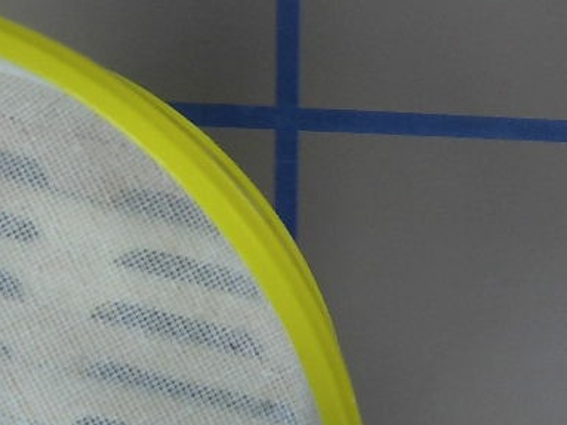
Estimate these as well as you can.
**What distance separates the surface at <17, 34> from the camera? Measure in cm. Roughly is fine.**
13 centimetres

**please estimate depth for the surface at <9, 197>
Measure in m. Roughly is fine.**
0.17 metres

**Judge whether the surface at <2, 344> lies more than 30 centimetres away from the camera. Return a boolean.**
false

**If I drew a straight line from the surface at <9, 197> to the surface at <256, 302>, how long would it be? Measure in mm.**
66 millimetres

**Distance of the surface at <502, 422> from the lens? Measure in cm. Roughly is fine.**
30 centimetres

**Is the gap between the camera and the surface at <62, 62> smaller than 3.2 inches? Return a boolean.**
false

